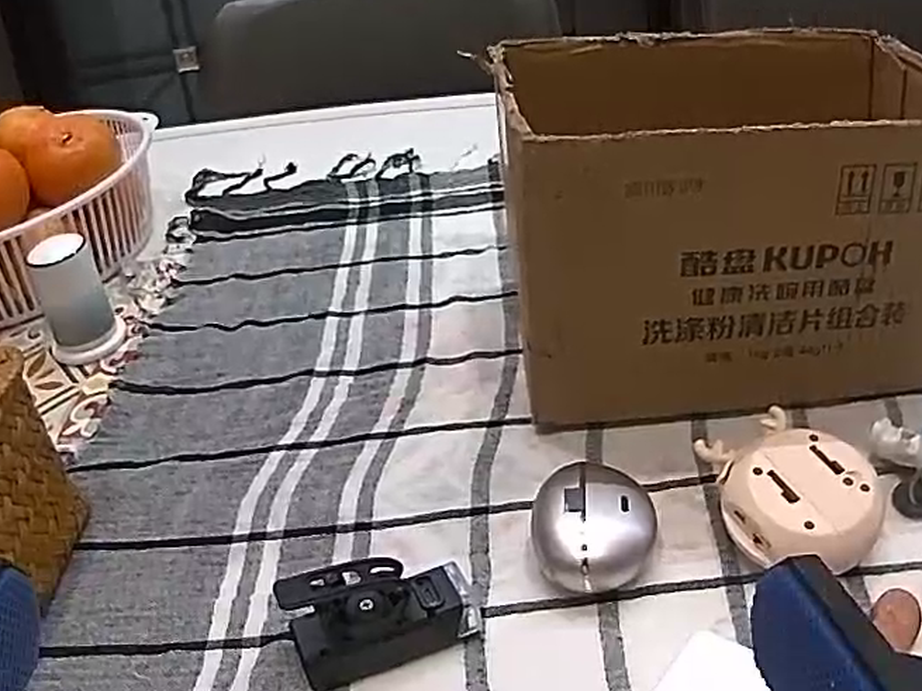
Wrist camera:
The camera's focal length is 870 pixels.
From the camera's view, which side of the shiny silver ball-shaped gadget should you push, left or right, to slide it away from the black clip-like mount?
=> Left.
Suppose a light puff of air blows the shiny silver ball-shaped gadget slightly toward the camera's right. Do the shiny silver ball-shaped gadget and the black clip-like mount end up further apart or closer together?
=> Further apart.
